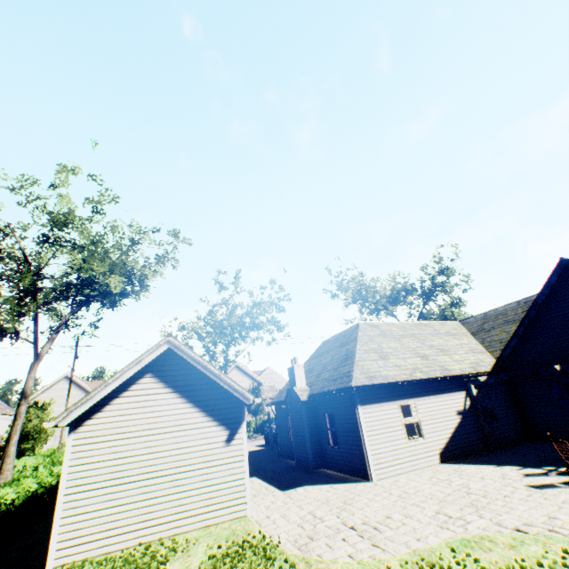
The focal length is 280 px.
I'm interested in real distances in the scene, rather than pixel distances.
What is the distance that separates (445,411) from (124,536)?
13.3 m

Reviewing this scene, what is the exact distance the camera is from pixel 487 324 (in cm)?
2033

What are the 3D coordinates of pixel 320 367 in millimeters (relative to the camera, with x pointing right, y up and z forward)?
(2292, -5291, 18109)

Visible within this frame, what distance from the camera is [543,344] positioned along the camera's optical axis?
14273 millimetres

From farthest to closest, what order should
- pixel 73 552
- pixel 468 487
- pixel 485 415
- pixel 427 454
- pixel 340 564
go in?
pixel 485 415 > pixel 427 454 > pixel 468 487 > pixel 73 552 > pixel 340 564

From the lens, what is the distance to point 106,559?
23.5 feet

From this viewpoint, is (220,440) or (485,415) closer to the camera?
(220,440)

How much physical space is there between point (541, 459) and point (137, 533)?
14206mm

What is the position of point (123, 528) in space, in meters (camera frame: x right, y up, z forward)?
(-4.45, -6.73, 7.84)

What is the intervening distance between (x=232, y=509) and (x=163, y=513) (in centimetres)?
204

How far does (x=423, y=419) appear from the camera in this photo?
1278 centimetres

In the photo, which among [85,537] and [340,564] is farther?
[85,537]

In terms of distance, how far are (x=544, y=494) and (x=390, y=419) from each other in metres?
5.17

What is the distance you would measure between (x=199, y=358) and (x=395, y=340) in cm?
1249

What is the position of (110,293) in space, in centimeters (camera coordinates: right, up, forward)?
(-1603, -86, 2623)

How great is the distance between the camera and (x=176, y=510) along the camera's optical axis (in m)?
8.40

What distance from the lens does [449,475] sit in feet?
34.0

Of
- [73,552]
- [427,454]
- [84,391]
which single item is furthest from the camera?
[84,391]

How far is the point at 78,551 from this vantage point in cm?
737

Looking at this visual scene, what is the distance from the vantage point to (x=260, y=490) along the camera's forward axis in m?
11.7

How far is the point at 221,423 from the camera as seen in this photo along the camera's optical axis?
32.1 ft

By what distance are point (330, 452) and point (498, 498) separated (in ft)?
23.8
